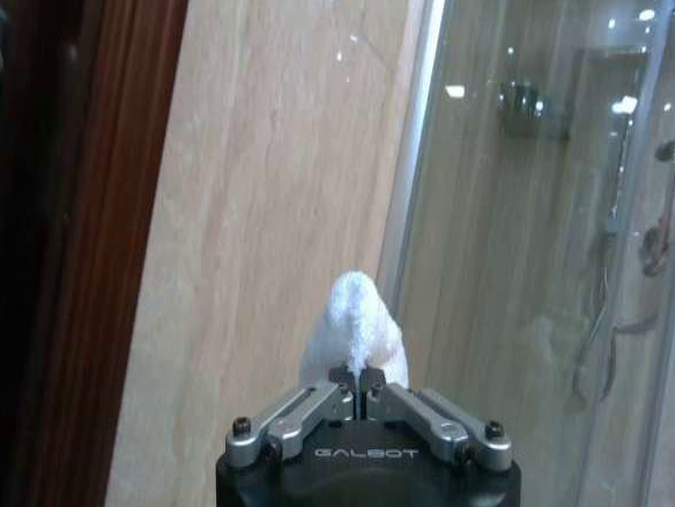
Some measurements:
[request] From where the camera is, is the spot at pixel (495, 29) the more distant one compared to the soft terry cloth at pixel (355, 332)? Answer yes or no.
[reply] Yes
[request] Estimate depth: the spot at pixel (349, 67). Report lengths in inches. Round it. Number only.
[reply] 23
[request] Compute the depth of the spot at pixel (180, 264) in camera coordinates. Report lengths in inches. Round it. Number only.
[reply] 16
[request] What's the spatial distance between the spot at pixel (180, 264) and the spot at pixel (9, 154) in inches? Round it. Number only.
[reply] 6
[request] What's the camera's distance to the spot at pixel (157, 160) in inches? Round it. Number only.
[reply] 13
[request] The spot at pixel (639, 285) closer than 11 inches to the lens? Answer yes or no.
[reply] No
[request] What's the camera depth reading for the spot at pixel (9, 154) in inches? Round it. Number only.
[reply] 13
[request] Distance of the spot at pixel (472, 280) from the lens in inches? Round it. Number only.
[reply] 27
